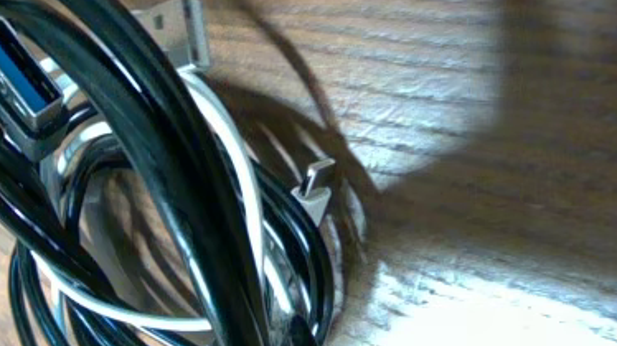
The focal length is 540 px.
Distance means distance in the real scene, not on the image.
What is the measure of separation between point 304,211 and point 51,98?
0.171 ft

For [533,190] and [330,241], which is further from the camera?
[330,241]

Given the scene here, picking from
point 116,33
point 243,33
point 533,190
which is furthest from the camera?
point 243,33

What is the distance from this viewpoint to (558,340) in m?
0.099

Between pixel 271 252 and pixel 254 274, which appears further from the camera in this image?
pixel 271 252

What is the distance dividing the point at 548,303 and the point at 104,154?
102 millimetres

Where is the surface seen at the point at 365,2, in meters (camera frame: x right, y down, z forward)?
(0.010, -0.031, 0.100)

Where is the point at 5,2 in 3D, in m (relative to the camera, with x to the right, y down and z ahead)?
(-0.049, -0.028, 0.083)

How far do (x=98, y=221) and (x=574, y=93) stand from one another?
5.18 inches

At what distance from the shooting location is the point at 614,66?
8.4 cm

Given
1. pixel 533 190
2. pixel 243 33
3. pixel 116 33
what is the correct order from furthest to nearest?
pixel 243 33 → pixel 533 190 → pixel 116 33

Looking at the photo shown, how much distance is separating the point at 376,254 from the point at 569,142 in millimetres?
42

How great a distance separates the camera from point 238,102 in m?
0.121

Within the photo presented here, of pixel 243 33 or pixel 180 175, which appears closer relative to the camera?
pixel 180 175

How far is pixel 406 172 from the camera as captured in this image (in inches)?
4.13

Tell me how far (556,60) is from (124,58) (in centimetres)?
6.5

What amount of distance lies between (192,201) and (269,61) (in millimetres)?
51

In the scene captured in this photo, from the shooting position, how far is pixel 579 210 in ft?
0.300

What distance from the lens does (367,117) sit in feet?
0.348

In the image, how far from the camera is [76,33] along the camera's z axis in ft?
0.235

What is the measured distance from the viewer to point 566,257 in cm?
9.5

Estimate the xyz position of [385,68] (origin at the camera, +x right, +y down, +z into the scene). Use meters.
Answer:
(0.014, -0.019, 0.102)

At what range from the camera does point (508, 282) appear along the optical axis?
101 mm
